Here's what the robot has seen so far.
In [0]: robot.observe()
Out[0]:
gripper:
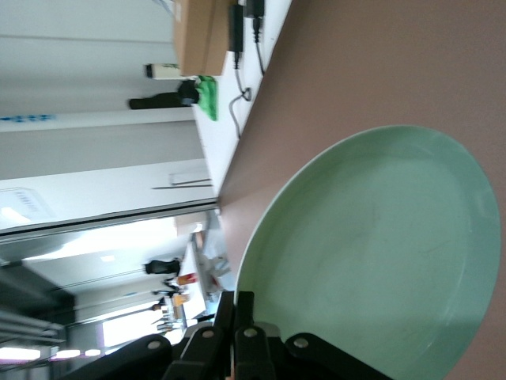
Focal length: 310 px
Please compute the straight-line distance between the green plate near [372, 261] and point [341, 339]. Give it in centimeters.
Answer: 5.4cm
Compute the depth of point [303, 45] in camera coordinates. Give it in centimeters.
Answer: 51.5cm
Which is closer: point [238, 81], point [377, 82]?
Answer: Point [377, 82]
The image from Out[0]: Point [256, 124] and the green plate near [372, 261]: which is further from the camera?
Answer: Point [256, 124]
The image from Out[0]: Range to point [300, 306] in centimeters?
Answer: 18.4cm
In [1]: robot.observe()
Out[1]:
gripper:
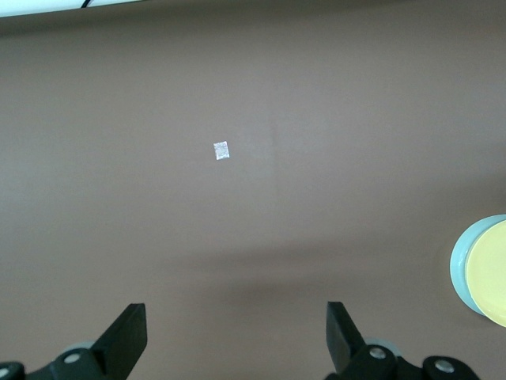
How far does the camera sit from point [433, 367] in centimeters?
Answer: 9.5cm
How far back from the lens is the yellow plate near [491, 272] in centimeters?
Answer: 50.4cm
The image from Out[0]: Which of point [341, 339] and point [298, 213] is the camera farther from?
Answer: Point [341, 339]
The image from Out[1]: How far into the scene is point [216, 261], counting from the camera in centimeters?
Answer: 55.0cm
